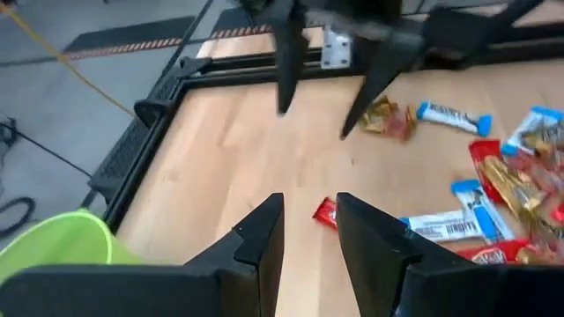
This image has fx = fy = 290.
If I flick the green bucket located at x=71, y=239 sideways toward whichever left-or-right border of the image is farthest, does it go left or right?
Right
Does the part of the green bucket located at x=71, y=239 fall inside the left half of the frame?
Yes
